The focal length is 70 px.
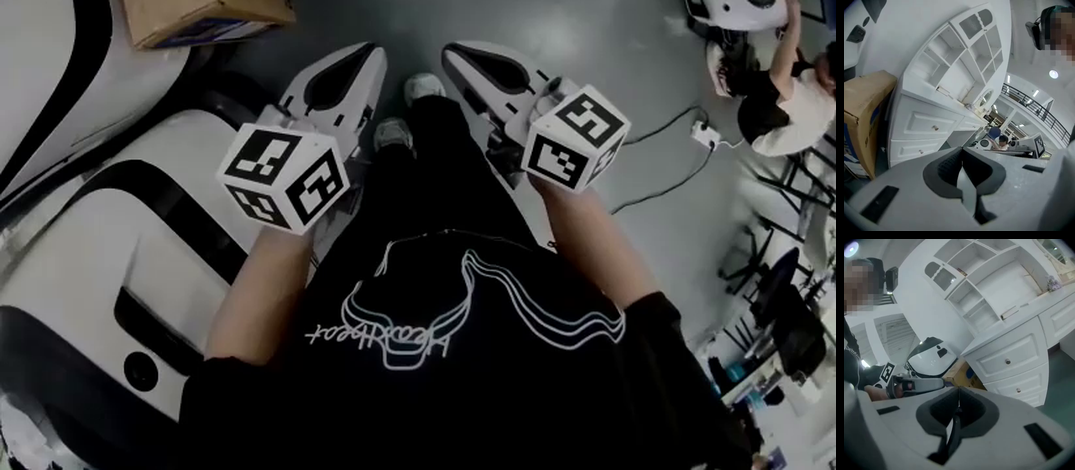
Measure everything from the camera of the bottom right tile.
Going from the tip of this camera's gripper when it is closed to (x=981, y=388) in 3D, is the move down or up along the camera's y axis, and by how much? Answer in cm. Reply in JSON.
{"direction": "down", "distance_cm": 23.5}

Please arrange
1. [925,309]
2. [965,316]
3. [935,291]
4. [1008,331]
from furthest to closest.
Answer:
[925,309]
[935,291]
[965,316]
[1008,331]

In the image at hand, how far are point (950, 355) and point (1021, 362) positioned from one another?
0.737 metres

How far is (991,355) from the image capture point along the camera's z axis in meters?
0.310

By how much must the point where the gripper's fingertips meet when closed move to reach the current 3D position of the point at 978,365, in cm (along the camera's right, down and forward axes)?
(11.5, 1.0, 25.7)

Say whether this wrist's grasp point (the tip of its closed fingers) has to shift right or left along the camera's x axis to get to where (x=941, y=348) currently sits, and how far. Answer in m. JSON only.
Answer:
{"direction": "left", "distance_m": 0.217}

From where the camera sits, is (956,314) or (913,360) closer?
(913,360)

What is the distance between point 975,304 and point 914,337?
12.128ft

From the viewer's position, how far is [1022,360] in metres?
0.251

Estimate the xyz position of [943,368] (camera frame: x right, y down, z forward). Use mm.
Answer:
(-172, 149, 695)

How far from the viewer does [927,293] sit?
826mm

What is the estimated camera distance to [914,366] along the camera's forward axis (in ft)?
2.200

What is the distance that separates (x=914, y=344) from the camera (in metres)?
3.649

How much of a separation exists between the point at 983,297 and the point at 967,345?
2.159ft

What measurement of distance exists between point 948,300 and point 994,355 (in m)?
0.675

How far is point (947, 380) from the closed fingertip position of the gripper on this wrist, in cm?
36.9

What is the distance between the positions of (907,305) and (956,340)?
143.3 centimetres

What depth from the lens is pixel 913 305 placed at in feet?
3.484

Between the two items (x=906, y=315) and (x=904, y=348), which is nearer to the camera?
(x=906, y=315)

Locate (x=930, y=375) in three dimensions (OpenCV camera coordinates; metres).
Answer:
(-0.293, 0.208, 0.643)

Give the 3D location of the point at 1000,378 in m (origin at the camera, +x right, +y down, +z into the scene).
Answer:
(0.230, 0.137, 0.341)

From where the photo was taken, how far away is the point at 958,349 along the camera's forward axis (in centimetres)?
110.7

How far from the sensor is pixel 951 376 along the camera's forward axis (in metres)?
0.429

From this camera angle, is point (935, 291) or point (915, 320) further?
point (915, 320)

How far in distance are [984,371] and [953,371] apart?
217 millimetres

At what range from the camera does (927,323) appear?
1120 millimetres

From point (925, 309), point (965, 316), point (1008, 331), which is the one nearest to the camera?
point (1008, 331)
